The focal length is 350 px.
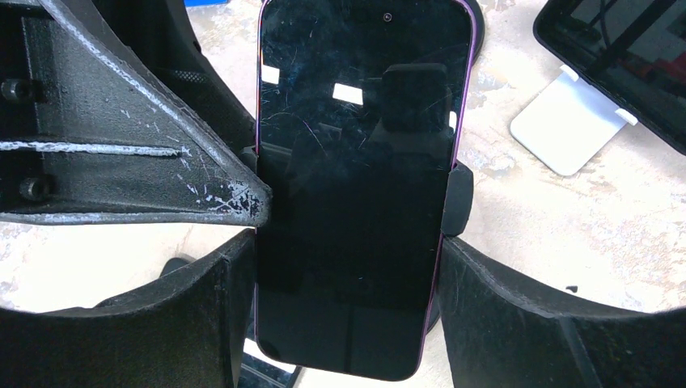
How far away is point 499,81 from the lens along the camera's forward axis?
0.317 meters

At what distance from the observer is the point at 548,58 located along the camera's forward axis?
31.4cm

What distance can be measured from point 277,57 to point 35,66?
7.0 cm

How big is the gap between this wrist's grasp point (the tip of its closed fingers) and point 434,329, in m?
0.179

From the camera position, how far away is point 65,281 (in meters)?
0.346

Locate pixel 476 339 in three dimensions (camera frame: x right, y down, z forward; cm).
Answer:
(3.5, 3.8, 9.6)

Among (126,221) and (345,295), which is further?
(345,295)

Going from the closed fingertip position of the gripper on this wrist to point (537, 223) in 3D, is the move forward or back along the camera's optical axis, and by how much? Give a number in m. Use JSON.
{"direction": "forward", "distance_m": 0.139}

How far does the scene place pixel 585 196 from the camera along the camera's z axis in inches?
11.30

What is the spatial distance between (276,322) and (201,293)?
0.192ft

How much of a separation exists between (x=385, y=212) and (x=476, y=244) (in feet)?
0.639

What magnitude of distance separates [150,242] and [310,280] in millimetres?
272

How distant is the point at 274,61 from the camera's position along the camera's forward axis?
0.117 metres

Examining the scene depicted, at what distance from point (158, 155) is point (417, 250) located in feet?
0.299

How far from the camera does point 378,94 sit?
0.116 meters

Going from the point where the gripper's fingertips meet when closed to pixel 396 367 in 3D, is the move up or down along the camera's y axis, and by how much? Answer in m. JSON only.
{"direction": "down", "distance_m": 0.052}

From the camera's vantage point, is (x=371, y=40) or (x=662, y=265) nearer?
(x=371, y=40)

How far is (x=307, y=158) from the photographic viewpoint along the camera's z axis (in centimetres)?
12.4

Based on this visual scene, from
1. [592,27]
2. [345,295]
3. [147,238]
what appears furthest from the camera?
[147,238]

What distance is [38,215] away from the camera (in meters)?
0.102

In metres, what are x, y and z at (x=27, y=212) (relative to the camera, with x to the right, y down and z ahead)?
(-0.095, 0.004, 0.103)

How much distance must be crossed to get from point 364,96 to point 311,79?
1.9cm

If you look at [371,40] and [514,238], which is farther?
[514,238]

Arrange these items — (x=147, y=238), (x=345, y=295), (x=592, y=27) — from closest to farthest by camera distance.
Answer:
(x=345, y=295)
(x=592, y=27)
(x=147, y=238)

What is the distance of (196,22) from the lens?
1.248ft

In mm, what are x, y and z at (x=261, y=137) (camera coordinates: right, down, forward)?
(-31, -22, 124)

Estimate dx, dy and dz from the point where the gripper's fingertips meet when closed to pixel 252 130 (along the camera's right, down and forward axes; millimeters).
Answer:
(-44, -48, 16)
